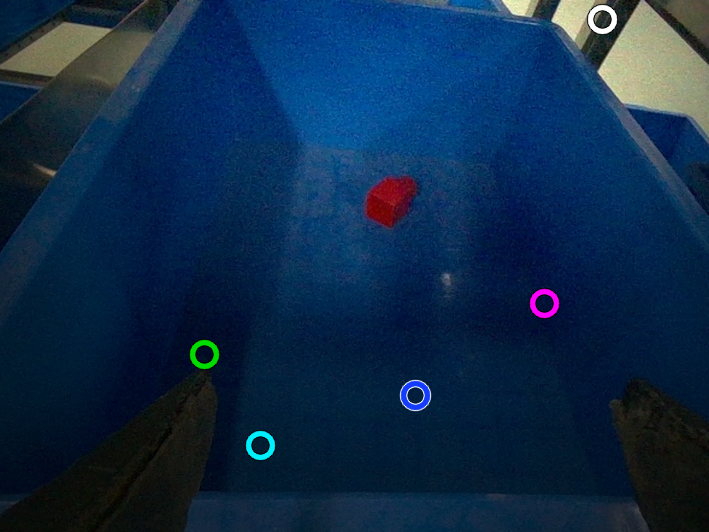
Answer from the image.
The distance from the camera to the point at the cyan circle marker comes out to 33.1cm.
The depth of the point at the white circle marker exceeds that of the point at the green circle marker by 44.0cm.
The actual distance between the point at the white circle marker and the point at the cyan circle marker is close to 88.1cm.
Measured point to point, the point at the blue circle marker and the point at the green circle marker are 16.7cm apart.
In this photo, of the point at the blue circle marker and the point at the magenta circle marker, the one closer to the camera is the point at the blue circle marker.
